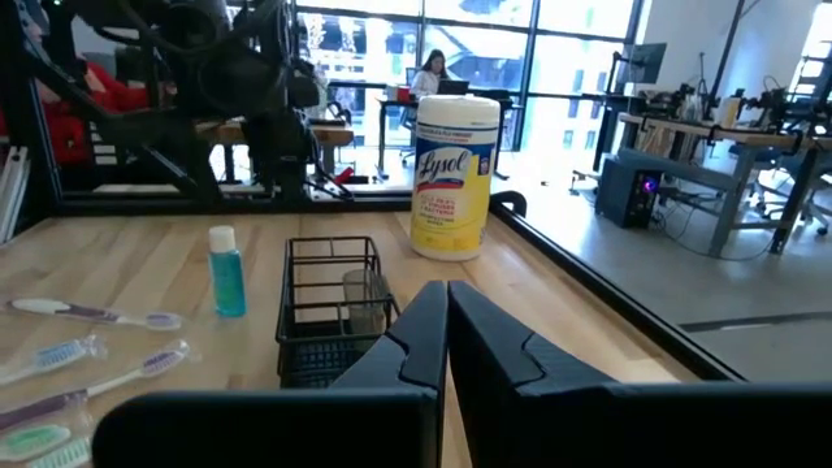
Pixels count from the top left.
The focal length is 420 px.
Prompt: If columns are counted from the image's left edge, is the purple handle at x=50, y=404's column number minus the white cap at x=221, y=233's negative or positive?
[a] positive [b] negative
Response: b

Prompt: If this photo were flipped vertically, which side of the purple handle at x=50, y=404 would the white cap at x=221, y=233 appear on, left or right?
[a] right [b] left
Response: a

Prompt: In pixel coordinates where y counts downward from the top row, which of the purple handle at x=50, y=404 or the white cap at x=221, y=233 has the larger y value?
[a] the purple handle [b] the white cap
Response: a

